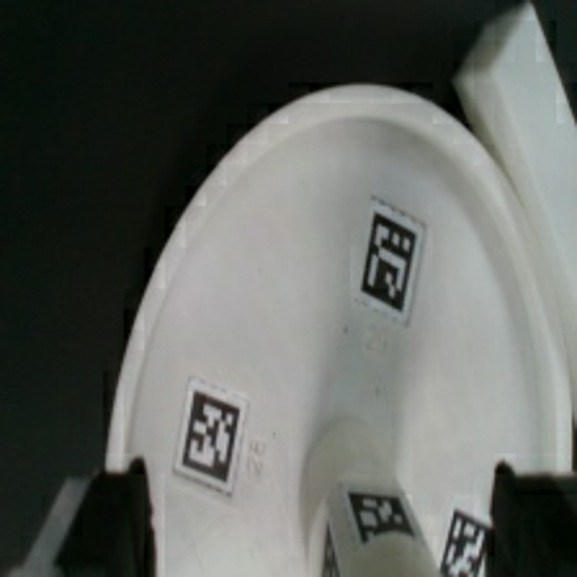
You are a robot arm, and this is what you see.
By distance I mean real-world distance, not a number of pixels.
**Work out how far pixel column 269, row 544 is from pixel column 119, row 32.**
about 13.8 cm

**How far into the scene is the disc at column 284, row 245, counting from the camera?**
about 17.2 cm

**The disc at column 284, row 245 and pixel column 99, row 37: distance?**
about 8.6 cm

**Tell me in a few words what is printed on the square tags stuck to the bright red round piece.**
The round piece is white; black-and-white marker patterns.

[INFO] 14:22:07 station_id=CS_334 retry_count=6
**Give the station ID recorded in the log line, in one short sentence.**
The station ID is CS_334.

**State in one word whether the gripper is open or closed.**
Open

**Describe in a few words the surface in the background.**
A plain, dark black surface.

**Pixel column 480, row 336 is how far from the camera?**
about 18.7 cm

